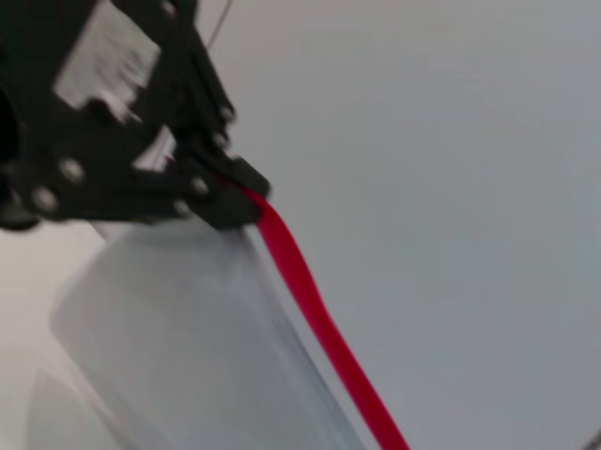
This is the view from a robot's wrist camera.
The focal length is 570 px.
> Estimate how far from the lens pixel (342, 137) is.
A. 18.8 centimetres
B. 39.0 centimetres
B
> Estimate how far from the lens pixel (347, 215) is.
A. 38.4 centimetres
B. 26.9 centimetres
A
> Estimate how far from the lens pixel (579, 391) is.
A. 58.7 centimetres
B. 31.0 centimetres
B
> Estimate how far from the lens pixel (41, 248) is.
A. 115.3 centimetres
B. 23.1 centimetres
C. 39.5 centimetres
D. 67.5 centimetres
C
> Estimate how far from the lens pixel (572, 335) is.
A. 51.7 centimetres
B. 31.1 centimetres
B
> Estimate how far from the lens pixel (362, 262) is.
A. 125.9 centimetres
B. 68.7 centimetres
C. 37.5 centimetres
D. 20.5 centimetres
C
